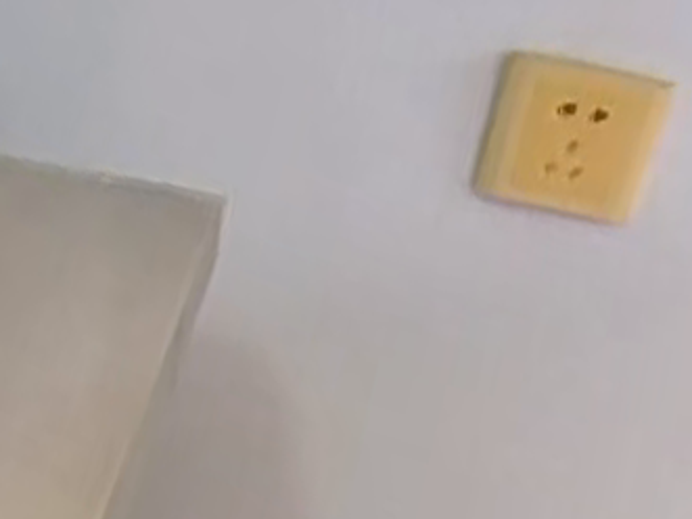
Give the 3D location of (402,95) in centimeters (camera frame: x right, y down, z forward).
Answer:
(2.9, -8.5, 77.3)

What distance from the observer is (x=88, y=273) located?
1.652ft

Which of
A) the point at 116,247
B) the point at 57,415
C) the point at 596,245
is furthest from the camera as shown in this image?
the point at 596,245

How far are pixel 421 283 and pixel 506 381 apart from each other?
0.091m

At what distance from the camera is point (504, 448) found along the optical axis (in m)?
0.938

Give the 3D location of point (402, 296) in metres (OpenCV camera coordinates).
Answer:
(0.033, 0.021, 0.874)

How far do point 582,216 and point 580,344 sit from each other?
96 mm

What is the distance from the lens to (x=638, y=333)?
0.884 m

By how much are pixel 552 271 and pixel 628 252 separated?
4.2 cm

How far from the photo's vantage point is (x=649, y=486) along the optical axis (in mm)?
952

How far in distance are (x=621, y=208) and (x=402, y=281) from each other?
0.426 ft

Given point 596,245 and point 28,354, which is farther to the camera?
point 596,245

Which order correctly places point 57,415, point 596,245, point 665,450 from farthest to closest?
1. point 665,450
2. point 596,245
3. point 57,415

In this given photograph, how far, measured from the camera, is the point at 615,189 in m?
0.816

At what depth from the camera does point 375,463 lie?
94.8 centimetres

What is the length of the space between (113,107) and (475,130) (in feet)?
0.731

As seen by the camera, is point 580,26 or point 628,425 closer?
point 580,26

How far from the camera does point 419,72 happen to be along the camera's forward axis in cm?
76.9

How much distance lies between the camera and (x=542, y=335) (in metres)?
0.886

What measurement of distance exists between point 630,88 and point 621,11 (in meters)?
0.056

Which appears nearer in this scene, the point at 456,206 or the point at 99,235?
the point at 99,235

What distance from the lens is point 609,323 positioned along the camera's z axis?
881 millimetres

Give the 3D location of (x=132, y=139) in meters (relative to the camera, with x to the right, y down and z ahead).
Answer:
(-0.129, -0.073, 0.891)
